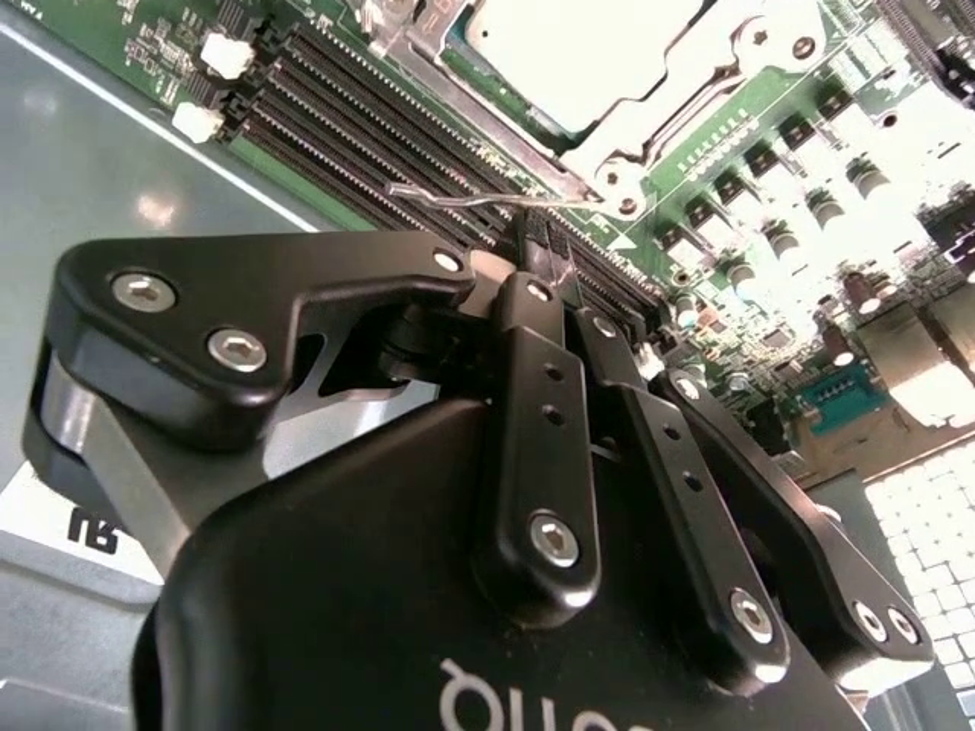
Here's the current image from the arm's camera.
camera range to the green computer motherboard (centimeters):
17.8
